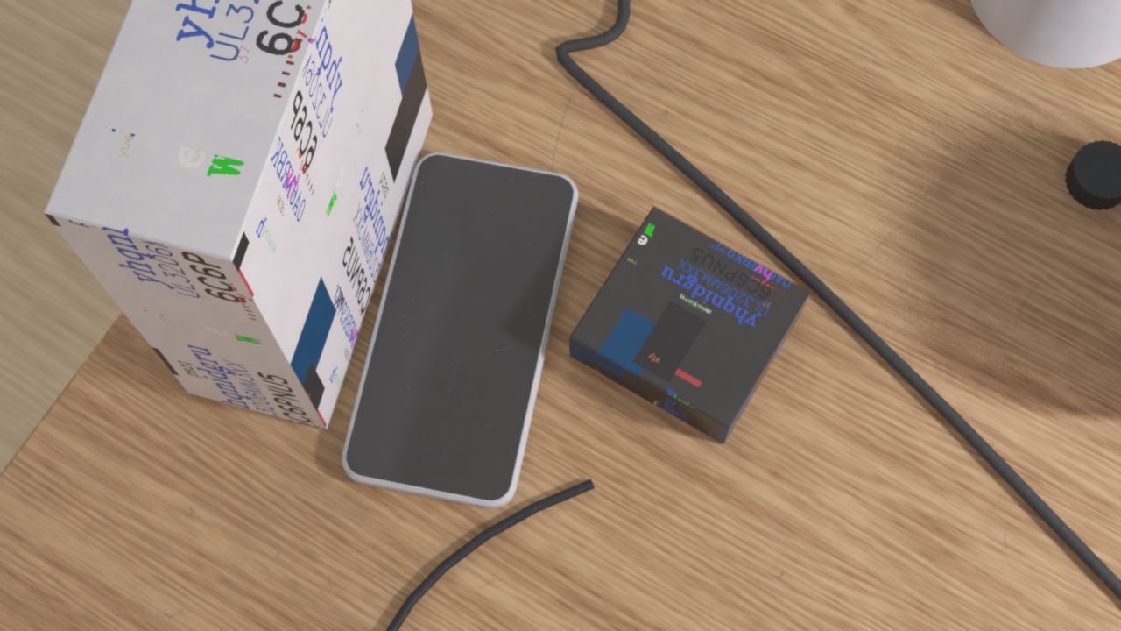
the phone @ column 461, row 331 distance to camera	68 cm
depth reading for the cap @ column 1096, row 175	70 cm
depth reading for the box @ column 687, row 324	66 cm
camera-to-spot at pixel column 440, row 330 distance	68 cm
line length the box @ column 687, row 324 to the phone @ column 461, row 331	10 cm
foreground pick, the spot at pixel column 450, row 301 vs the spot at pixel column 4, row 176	the spot at pixel column 450, row 301
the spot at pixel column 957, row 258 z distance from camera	70 cm
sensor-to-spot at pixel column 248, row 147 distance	50 cm
